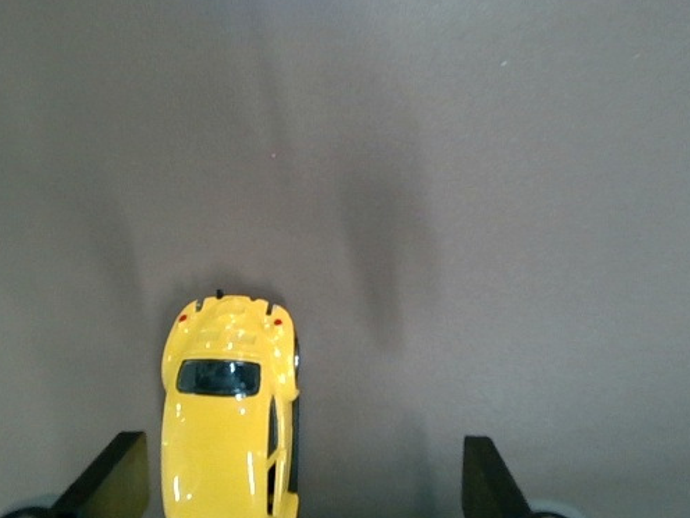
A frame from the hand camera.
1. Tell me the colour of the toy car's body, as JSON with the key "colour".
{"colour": "yellow"}
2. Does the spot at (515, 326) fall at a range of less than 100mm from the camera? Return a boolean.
false
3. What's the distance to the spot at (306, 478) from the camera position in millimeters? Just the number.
206
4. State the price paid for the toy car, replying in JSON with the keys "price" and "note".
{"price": null, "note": "The photo can't show what was paid for it."}
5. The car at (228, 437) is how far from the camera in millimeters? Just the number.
166
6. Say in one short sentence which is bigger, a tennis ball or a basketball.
A basketball is bigger than a tennis ball.
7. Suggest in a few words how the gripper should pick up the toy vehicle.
Grip gently across both sides.
